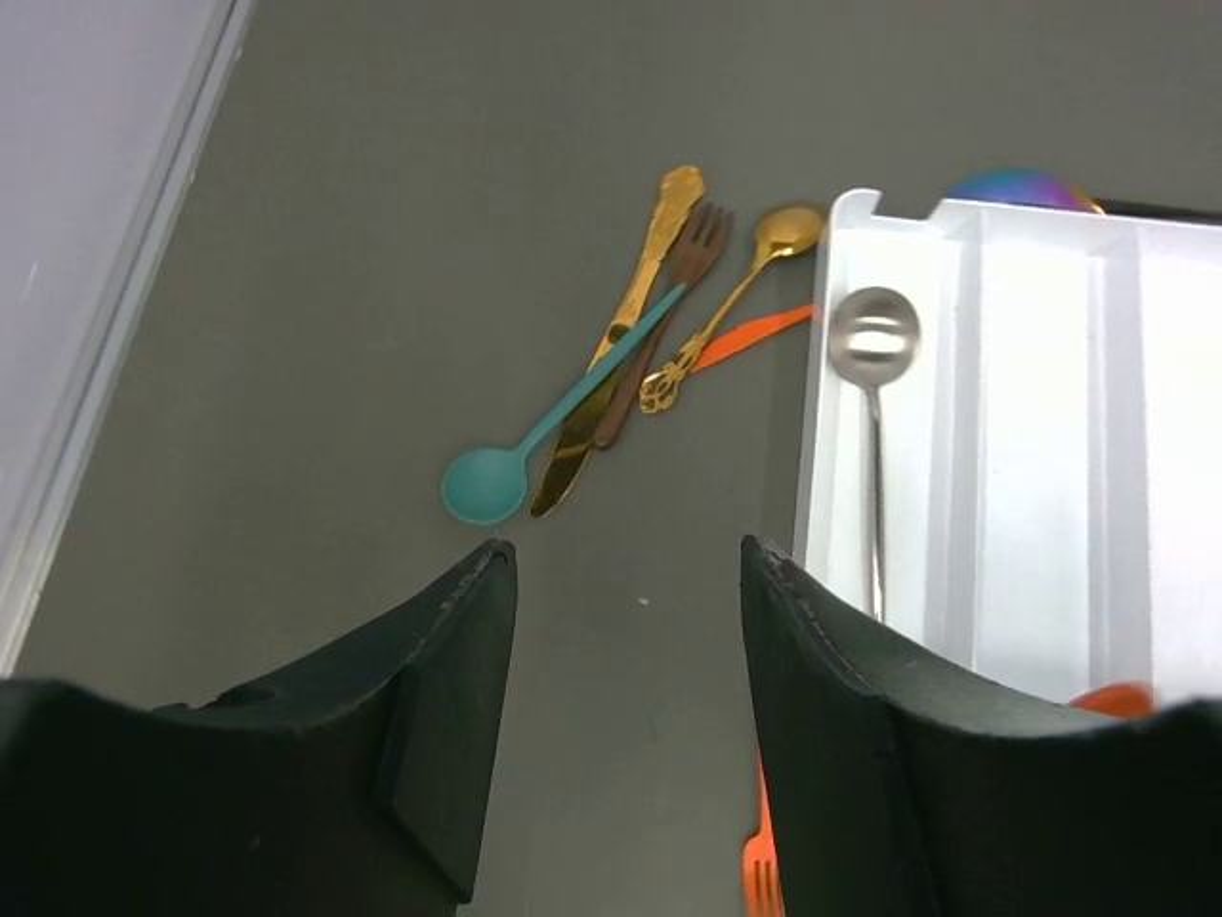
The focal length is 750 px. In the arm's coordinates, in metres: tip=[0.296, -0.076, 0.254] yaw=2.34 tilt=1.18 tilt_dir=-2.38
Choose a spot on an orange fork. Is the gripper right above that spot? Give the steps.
Orange fork: at (760, 877)
Spot straight below the gripper: (630, 643)
Offset right in the picture ≈ 0.060 m
Offset up in the picture ≈ -0.107 m
Picture right, in the arm's axes = (cos(yaw), sin(yaw)) = (cos(2.34), sin(2.34)) = (-0.696, 0.718)
Picture up, in the arm's axes = (-sin(yaw), cos(yaw)) = (-0.718, -0.696)
Move = offset right × picture right + offset up × picture up = 0.060 × (-0.696, 0.718) + (-0.107) × (-0.718, -0.696) = (0.035, 0.118) m
New position = tip + move = (0.296, -0.076) + (0.035, 0.118) = (0.331, 0.042) m
Distance to move = √(0.035² + 0.118²) = 0.123 m
Lined up (within 0.02 m)? 0.123 ≥ 0.02, so no
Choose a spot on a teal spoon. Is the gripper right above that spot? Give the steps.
Teal spoon: at (485, 482)
Spot straight below the gripper: (630, 643)
Offset right in the picture ≈ -0.075 m
Offset up in the picture ≈ 0.081 m
Picture right, in the arm's axes = (cos(yaw), sin(yaw)) = (cos(2.34), sin(2.34)) = (-0.696, 0.718)
Picture up, in the arm's axes = (-sin(yaw), cos(yaw)) = (-0.718, -0.696)
Move = offset right × picture right + offset up × picture up = -0.075 × (-0.696, 0.718) + 0.081 × (-0.718, -0.696) = (-0.006, -0.110) m
New position = tip + move = (0.296, -0.076) + (-0.006, -0.110) = (0.290, -0.186) m
Distance to move = √((-0.006)² + (-0.110)²) = 0.110 m
Lined up (within 0.02 m)? 0.110 ≥ 0.02, so no
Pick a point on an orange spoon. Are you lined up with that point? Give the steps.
Orange spoon: at (757, 329)
Spot straight below the gripper: (630, 643)
Offset right in the picture ≈ 0.071 m
Offset up in the picture ≈ 0.169 m
Picture right, in the arm's axes = (cos(yaw), sin(yaw)) = (cos(2.34), sin(2.34)) = (-0.696, 0.718)
Picture up, in the arm's axes = (-sin(yaw), cos(yaw)) = (-0.718, -0.696)
Move = offset right × picture right + offset up × picture up = 0.071 × (-0.696, 0.718) + 0.169 × (-0.718, -0.696) = (-0.171, -0.067) m
New position = tip + move = (0.296, -0.076) + (-0.171, -0.067) = (0.125, -0.143) m
Distance to move = √((-0.171)² + (-0.067)²) = 0.184 m
Lined up (within 0.02 m)? 0.184 ≥ 0.02, so no
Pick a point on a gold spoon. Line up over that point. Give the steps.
Gold spoon: at (787, 230)
Spot straight below the gripper: (630, 643)
Offset right in the picture ≈ 0.090 m
Offset up in the picture ≈ 0.228 m
Picture right, in the arm's axes = (cos(yaw), sin(yaw)) = (cos(2.34), sin(2.34)) = (-0.696, 0.718)
Picture up, in the arm's axes = (-sin(yaw), cos(yaw)) = (-0.718, -0.696)
Move = offset right × picture right + offset up × picture up = 0.090 × (-0.696, 0.718) + 0.228 × (-0.718, -0.696) = (-0.226, -0.094) m
New position = tip + move = (0.296, -0.076) + (-0.226, -0.094) = (0.070, -0.170) m
Distance to move = √((-0.226)² + (-0.094)²) = 0.245 m
Lined up already (within 0.02 m)? 0.245 ≥ 0.02, so no
